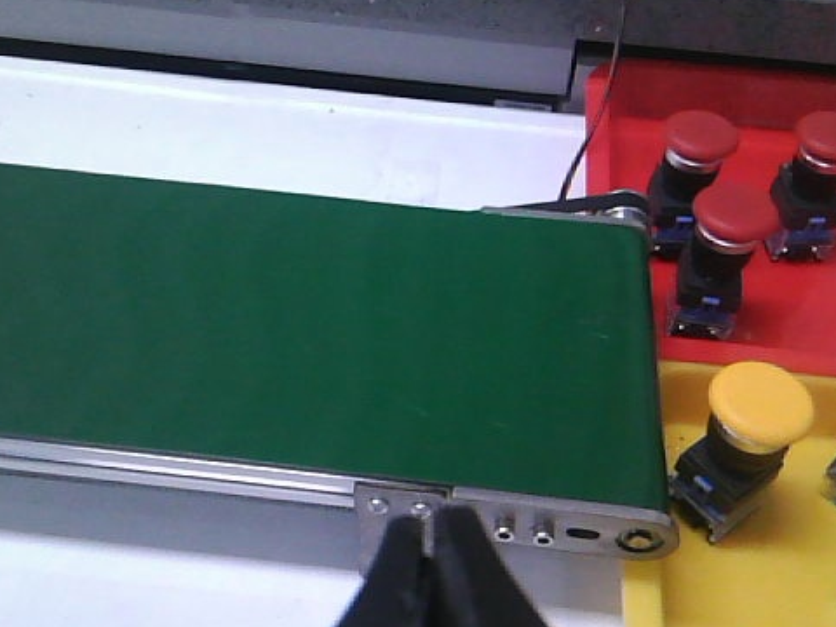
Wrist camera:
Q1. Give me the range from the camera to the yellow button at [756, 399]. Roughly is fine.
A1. I'd estimate 32 cm.

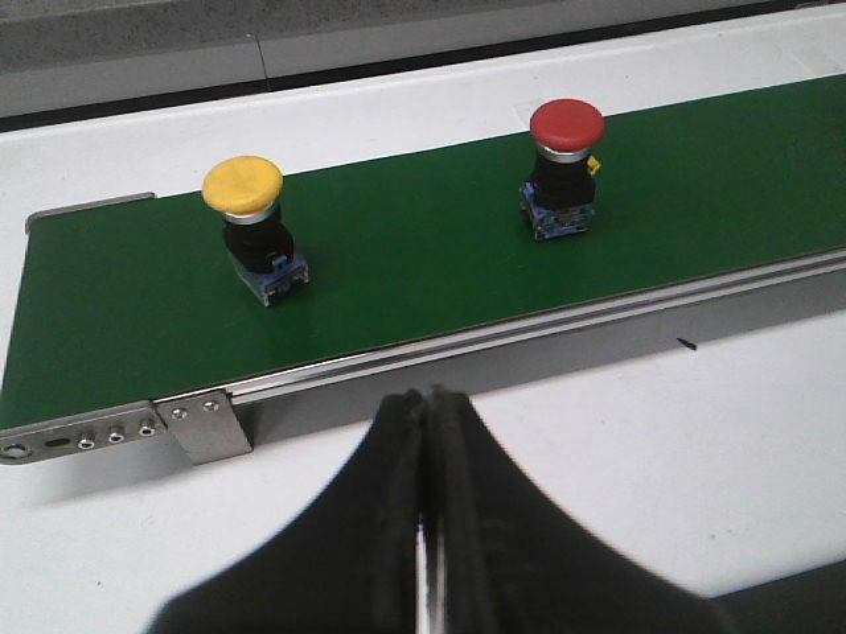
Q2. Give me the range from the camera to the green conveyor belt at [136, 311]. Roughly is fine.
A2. I'd estimate 36 cm.

